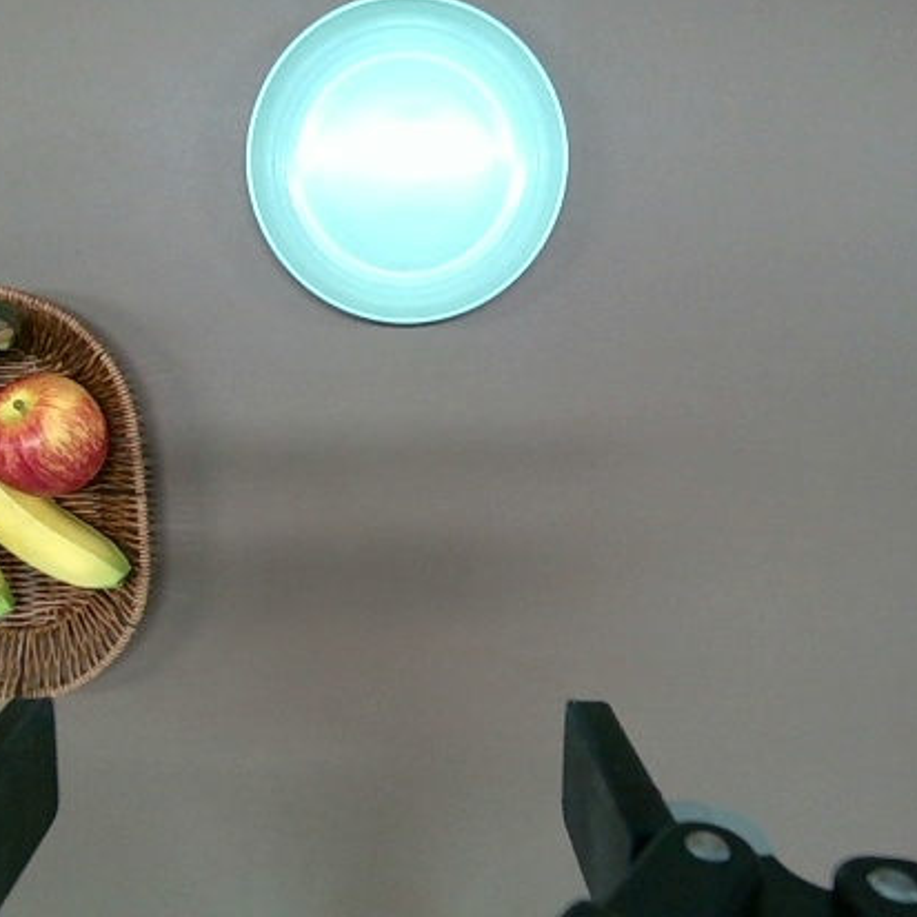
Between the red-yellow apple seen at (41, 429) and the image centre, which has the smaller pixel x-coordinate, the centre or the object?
The object
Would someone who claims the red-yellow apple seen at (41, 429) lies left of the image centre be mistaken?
No
